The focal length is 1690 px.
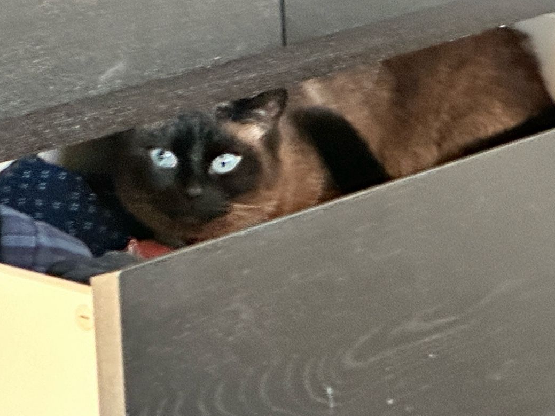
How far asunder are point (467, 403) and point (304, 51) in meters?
0.44

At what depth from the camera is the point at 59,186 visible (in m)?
1.74

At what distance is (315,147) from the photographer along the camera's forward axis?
6.50ft

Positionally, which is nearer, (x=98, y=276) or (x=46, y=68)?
(x=98, y=276)

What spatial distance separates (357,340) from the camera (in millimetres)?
1294

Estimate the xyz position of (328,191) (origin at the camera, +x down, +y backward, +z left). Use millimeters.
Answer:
(-19, -1988, -60)

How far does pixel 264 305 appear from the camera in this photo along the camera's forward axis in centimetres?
123

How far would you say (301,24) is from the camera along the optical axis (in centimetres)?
155

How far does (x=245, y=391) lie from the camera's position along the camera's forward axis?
123cm

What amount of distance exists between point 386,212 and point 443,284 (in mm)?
95

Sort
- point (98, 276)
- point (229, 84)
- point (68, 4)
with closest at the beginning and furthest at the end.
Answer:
point (98, 276) < point (68, 4) < point (229, 84)

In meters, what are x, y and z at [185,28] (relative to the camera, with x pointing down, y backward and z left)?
(-0.15, -1.45, 0.08)

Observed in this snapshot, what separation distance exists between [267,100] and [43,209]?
1.01 feet

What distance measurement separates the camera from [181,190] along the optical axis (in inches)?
73.0

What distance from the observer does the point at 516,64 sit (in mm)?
2034

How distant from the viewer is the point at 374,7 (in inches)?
63.4

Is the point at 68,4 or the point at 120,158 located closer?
the point at 68,4

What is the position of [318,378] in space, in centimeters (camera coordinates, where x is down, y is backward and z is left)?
(13, -128, -3)

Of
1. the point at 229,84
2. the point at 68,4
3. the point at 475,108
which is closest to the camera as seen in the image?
the point at 68,4

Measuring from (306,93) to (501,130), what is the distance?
9.3 inches

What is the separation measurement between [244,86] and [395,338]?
425mm

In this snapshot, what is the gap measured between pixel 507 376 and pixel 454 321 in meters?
0.09

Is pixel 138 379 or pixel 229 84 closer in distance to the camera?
pixel 138 379
